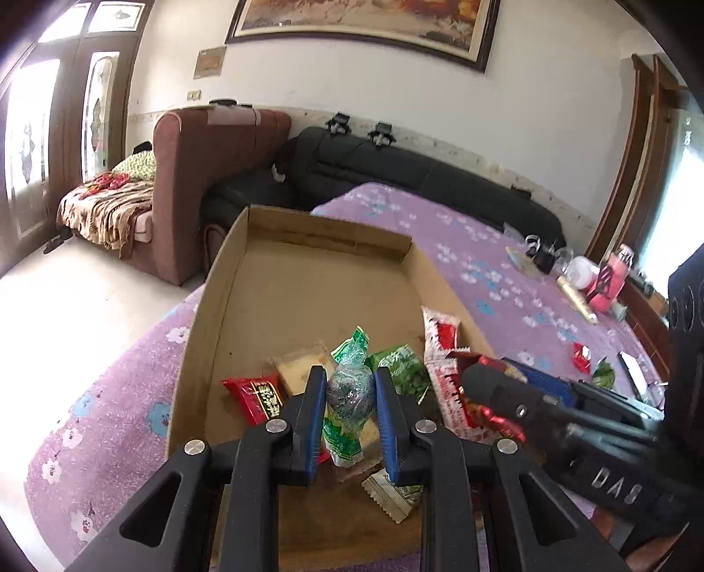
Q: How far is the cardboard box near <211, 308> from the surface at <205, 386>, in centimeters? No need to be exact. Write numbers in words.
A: Five centimetres
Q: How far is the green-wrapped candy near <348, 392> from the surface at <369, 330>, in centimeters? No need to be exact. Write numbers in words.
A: Twelve centimetres
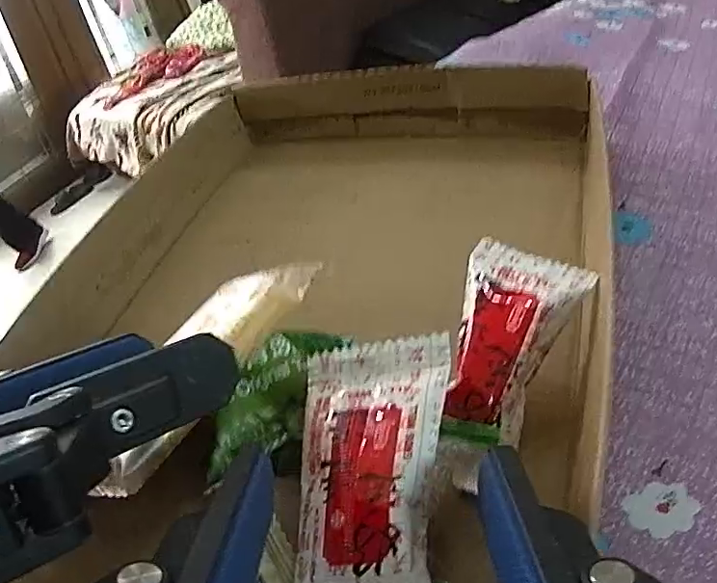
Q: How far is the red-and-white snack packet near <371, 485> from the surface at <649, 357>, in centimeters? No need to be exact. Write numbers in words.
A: Eleven centimetres
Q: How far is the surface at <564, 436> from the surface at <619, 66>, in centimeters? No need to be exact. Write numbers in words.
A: Twenty-eight centimetres
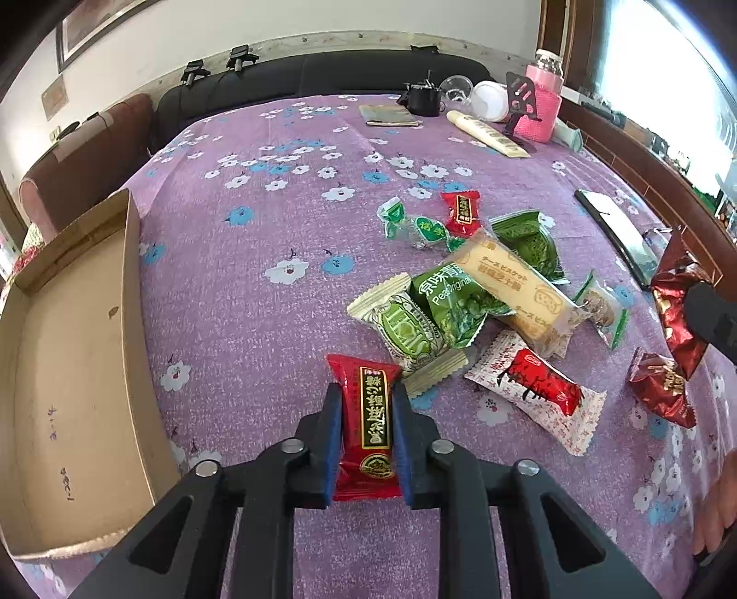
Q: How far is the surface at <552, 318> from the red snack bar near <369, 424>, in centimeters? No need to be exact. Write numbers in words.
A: Eleven centimetres
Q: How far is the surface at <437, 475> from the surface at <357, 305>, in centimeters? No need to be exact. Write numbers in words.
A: Nine centimetres
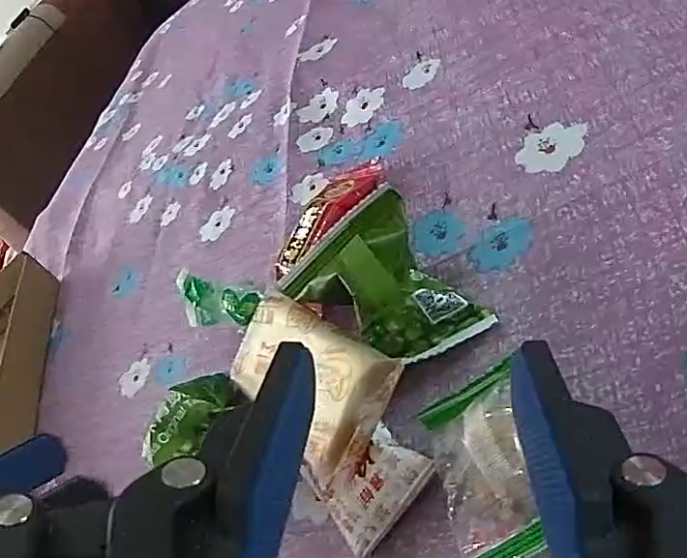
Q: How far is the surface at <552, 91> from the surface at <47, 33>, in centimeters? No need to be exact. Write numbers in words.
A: One hundred sixty-four centimetres
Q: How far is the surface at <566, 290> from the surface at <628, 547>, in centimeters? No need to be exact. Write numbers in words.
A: Eleven centimetres
